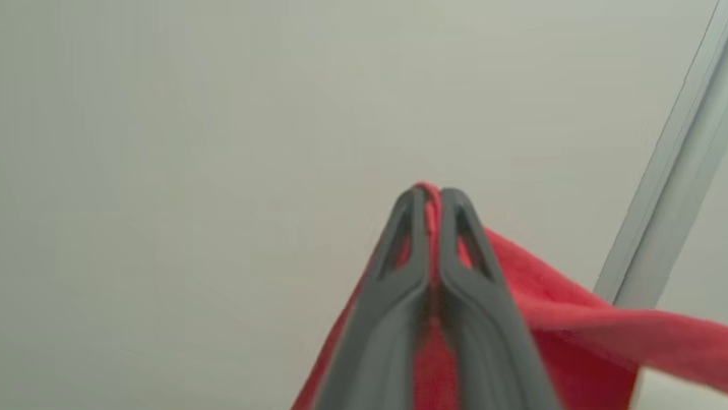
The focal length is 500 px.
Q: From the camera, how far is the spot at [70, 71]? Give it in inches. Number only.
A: 15.2
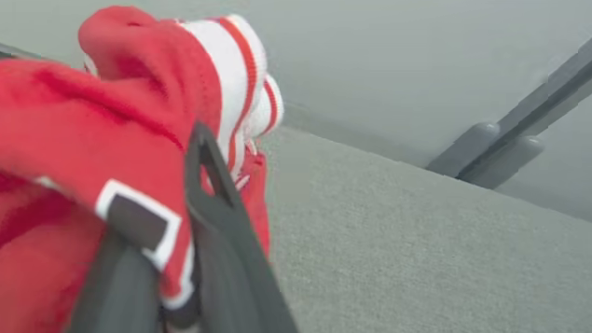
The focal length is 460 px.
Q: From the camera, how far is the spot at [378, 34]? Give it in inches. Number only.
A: 25.2
